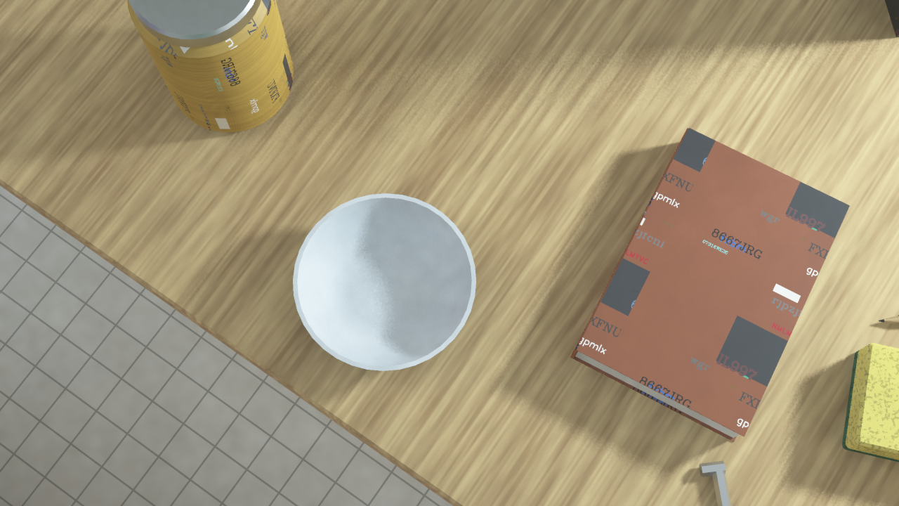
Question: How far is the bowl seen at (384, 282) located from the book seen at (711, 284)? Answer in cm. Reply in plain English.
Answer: 22.1 cm or so.

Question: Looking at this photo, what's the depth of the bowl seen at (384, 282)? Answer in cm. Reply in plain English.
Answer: Approximately 80.8 cm.

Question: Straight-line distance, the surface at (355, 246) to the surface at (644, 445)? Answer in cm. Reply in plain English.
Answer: Around 23.8 cm.

